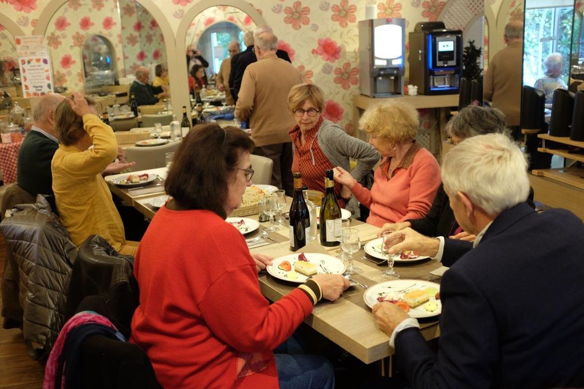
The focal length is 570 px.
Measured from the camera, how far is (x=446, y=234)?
2516mm

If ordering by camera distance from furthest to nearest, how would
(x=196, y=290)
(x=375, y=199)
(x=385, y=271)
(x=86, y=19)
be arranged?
(x=86, y=19) → (x=375, y=199) → (x=385, y=271) → (x=196, y=290)

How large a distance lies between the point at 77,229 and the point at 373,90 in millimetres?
4154

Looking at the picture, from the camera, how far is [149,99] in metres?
6.45

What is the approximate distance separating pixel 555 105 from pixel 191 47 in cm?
393

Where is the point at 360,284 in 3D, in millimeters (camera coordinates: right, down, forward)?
(238, 309, 1977)

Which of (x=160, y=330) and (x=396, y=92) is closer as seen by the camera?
(x=160, y=330)

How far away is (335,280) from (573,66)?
9.19ft

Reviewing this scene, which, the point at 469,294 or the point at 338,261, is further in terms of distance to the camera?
the point at 338,261

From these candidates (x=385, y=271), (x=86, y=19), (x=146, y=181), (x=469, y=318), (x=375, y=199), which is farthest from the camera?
(x=86, y=19)

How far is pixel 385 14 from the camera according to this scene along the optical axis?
669cm

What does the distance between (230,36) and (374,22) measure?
5.25ft

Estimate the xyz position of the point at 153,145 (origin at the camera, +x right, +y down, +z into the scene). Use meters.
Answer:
(-1.22, -0.44, 5.07)

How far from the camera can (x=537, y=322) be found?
1313mm

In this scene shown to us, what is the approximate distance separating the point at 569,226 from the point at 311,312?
0.77 metres

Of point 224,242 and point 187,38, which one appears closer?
point 224,242

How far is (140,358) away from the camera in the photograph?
4.53ft

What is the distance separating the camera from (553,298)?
1.33m

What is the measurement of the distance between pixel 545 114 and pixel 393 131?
6.58 ft

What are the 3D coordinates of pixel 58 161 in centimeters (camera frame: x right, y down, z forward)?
(-119, -17, 293)

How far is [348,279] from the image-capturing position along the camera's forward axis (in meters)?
2.02

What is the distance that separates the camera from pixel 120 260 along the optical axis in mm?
1917

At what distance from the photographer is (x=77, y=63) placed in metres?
6.23
